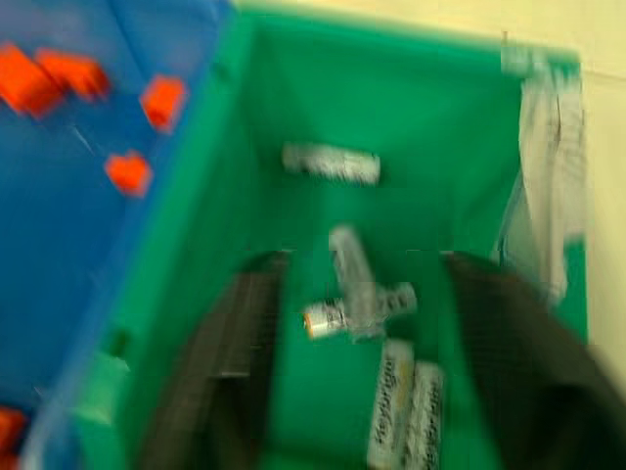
the depth at the silver battery located at x=331, y=162? Round it.
About 21cm

How far should the jaws open to grab the orange block located at x=76, y=72? Round it.
About 2cm

Give the depth of the orange block located at x=76, y=72 relative to the camera. Round it.
About 23cm

What does the orange block located at x=76, y=72 measure lengthwise? Round it.
About 5cm

Tell me how long the silver battery located at x=331, y=162 is, end to end. Round it.
About 5cm

